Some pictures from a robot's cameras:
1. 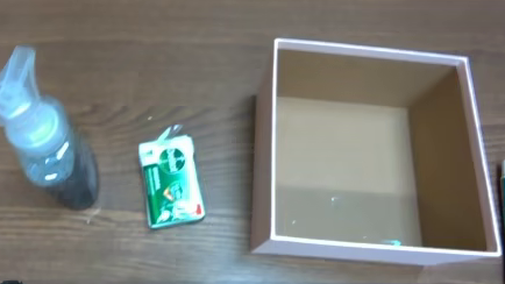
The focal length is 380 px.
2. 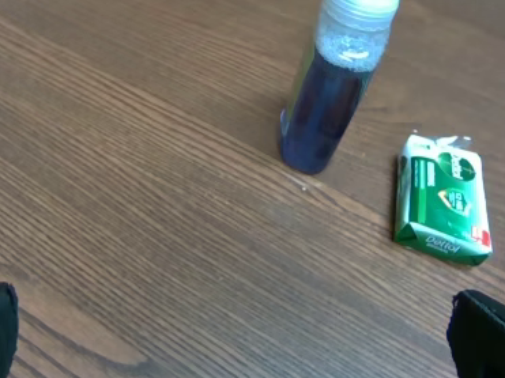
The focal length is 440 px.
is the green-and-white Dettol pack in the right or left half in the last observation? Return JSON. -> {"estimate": "right"}
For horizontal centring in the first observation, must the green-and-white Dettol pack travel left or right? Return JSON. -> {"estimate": "right"}
